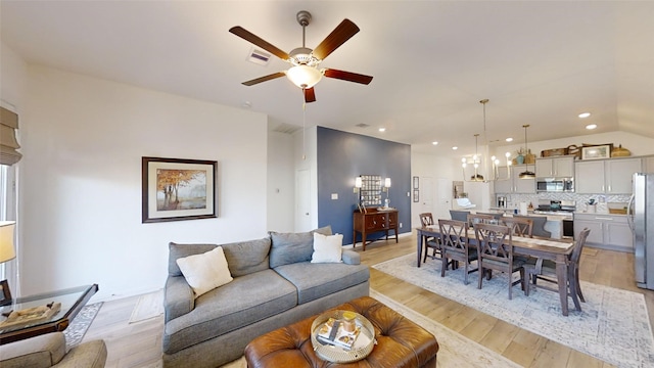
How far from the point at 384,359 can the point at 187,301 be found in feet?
5.19

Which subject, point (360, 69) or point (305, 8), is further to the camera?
point (360, 69)

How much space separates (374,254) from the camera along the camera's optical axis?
16.3 feet

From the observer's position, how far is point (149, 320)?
254 cm

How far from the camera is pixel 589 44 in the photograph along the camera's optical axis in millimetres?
2162

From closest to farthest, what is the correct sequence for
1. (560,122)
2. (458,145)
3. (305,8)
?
(305,8), (560,122), (458,145)

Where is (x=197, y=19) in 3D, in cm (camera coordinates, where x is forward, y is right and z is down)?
(191, -108, -138)

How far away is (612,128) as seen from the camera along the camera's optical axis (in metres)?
5.14

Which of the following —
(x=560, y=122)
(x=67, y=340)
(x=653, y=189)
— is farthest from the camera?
(x=560, y=122)

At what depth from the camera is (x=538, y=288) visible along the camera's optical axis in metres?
3.15

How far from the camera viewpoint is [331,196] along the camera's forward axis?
17.4 feet

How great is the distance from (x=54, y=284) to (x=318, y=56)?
4.00 meters

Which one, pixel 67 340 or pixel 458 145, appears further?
pixel 458 145

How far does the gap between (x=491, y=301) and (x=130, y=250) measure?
15.9 feet

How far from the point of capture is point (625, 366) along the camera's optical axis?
1839 mm

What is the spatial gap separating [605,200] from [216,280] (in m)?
8.66

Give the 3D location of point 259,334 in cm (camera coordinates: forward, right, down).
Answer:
(207, -62, 137)

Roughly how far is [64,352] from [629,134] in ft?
32.0

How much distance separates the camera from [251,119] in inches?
164

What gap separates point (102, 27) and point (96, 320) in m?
3.01

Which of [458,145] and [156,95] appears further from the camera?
[458,145]

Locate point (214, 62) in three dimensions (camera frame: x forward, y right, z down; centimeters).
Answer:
(256, -127, -137)

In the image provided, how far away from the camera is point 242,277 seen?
2.54m
